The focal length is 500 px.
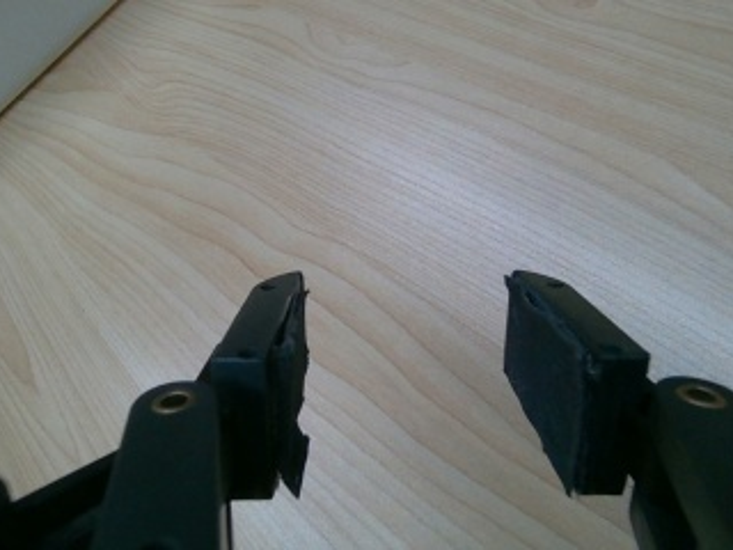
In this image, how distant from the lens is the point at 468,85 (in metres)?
0.23

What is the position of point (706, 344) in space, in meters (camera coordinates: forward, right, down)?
(0.156, 0.107, 0.022)

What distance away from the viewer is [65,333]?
0.24 m

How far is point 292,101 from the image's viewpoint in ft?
0.85

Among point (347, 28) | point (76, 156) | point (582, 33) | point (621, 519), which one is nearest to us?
point (621, 519)

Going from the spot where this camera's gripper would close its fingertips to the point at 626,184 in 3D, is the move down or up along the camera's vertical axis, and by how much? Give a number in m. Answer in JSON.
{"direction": "up", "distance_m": 0.040}

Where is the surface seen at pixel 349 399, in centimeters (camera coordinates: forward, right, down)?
(18.3, -0.6, 4.6)

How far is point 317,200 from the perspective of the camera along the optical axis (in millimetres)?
227

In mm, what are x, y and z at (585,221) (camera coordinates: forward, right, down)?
(185, 81, -20)

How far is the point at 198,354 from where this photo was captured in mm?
211

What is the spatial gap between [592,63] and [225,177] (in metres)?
0.18

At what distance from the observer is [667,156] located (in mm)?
186

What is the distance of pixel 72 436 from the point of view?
0.21 meters

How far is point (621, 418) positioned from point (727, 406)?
0.042 feet

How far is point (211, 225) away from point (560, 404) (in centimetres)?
19.7

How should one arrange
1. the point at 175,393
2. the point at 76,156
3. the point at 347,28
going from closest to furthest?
the point at 175,393, the point at 347,28, the point at 76,156

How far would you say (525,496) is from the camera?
15.3 centimetres

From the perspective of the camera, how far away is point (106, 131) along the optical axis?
29.8 cm

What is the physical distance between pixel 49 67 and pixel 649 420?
0.42 m

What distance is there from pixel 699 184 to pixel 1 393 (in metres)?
0.31

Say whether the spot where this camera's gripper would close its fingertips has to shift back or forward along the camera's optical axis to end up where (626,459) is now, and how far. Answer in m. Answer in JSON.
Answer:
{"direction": "back", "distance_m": 0.040}

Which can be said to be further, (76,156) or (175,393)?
(76,156)

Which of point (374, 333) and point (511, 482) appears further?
point (374, 333)

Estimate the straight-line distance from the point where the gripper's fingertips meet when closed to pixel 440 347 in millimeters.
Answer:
74

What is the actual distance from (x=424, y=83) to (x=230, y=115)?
0.11 meters

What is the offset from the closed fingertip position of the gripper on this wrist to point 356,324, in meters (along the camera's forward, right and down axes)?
(0.082, -0.013, 0.013)

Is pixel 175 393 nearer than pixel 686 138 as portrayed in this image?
Yes
